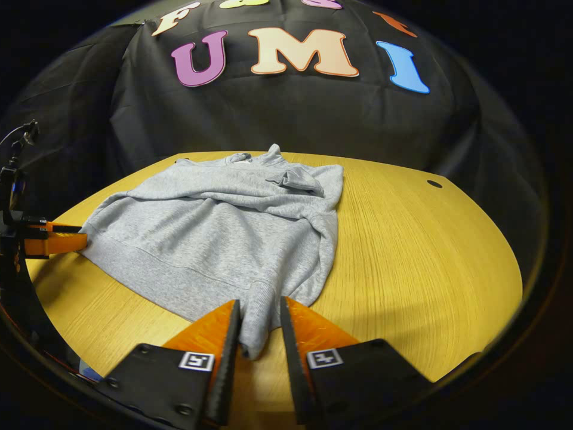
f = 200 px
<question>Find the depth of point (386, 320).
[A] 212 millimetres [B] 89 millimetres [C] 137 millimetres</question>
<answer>C</answer>
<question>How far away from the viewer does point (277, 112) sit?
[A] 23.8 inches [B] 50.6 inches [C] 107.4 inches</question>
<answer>A</answer>
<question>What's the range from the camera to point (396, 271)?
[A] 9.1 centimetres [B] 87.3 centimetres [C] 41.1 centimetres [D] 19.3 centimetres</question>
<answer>D</answer>
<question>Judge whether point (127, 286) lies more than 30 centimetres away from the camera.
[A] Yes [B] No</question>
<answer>B</answer>
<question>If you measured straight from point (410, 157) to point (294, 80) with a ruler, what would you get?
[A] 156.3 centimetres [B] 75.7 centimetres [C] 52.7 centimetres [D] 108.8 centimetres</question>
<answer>C</answer>
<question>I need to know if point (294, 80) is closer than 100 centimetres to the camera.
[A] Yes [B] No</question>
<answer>A</answer>
